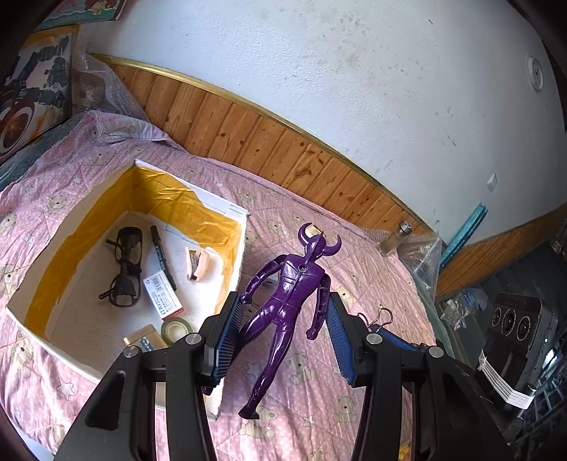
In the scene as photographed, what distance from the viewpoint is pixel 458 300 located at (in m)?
1.465

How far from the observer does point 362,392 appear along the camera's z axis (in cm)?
34.8

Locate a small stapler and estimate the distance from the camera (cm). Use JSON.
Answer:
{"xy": [197, 262], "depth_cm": 35.3}

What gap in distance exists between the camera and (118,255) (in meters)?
0.283

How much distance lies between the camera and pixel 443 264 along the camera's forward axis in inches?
41.43

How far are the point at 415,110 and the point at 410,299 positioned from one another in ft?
2.422

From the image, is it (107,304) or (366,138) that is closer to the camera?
(107,304)

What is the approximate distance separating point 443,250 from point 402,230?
497mm

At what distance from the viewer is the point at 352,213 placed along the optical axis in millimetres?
860

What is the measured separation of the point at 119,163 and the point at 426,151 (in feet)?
3.406

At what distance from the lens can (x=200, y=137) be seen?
603mm

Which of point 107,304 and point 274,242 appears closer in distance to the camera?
point 107,304

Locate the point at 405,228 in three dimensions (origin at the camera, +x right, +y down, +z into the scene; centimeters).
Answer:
(52.4, -5.3, 83.4)

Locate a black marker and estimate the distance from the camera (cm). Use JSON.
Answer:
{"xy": [163, 257], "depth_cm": 32.5}

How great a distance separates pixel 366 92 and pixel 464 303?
194.7 cm

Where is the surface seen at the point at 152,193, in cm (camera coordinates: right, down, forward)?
(-22.9, -8.2, 32.6)

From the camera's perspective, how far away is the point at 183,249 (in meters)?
0.375

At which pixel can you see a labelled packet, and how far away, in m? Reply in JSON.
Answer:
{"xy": [164, 296], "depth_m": 0.275}

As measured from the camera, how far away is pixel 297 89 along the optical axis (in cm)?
53.9
